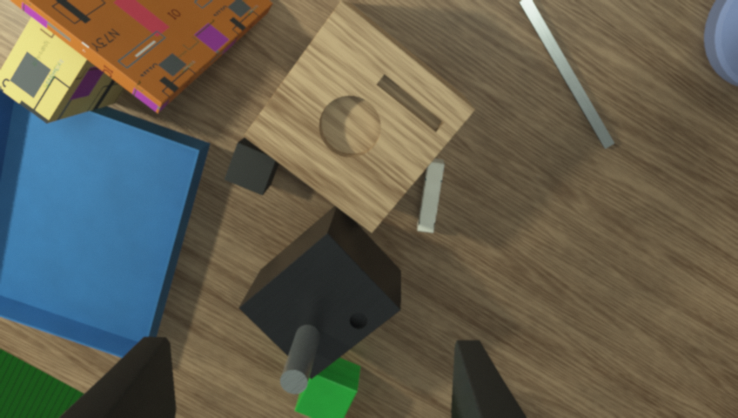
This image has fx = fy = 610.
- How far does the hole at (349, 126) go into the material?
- ~1.3 centimeters
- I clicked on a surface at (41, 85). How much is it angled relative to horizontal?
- ~0 degrees
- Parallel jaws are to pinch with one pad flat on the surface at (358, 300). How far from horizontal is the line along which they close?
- ~90 degrees
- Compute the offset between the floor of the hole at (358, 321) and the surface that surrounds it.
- ~0.7 centimeters
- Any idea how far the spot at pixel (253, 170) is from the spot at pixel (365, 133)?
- ~10.3 centimeters
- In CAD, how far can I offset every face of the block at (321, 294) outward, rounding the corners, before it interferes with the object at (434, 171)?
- ~3.8 centimeters
